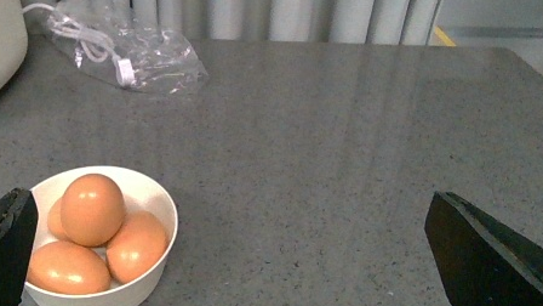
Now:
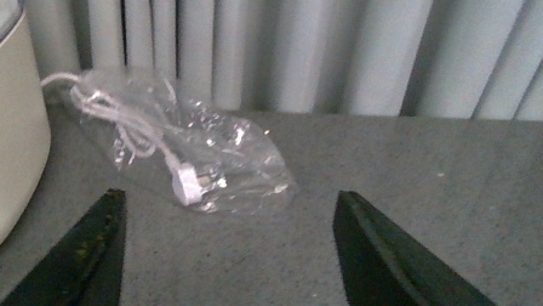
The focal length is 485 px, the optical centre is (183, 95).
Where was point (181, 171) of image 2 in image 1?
[120, 61]
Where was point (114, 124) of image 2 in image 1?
[78, 40]
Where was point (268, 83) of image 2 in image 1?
[204, 17]
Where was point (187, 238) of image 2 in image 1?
[122, 105]
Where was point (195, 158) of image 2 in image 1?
[134, 57]
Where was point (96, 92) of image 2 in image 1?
[66, 18]
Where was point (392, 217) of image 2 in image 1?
[276, 96]
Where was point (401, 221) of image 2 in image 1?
[282, 98]
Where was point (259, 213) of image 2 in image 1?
[178, 92]
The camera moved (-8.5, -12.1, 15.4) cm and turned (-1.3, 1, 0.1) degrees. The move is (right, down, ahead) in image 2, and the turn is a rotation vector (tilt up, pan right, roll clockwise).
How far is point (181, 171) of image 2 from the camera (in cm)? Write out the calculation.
Match in image 1: (120, 61)
Lens distortion: small
Without the rotation = (120, 61) rotated by (1.3, -1, -0.1) degrees = (111, 50)
Shift in y = 50 - 171 = -121 px
Pixels from centre = 50 - 95 = -45 px
Depth = (focal length * move down - pixels from centre * move ahead) / shift = (485 * (-12.1) - (-45) * 15.4) / (-121) = (-5868.5 - (-693)) / (-121) = -5175.5 / (-121) = 42.8 cm
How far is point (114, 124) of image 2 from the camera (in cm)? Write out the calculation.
Match in image 1: (78, 40)
Lens distortion: small
Without the rotation = (78, 40) rotated by (1.3, -1, -0.1) degrees = (69, 29)
Shift in y = 29 - 124 = -95 px
Pixels from centre = 29 - 95 = -66 px
Depth = (focal length * move down - pixels from centre * move ahead) / shift = (485 * (-12.1) - (-66) * 15.4) / (-95) = (-5868.5 - (-1016.4)) / (-95) = -4852.1 / (-95) = 51.1 cm
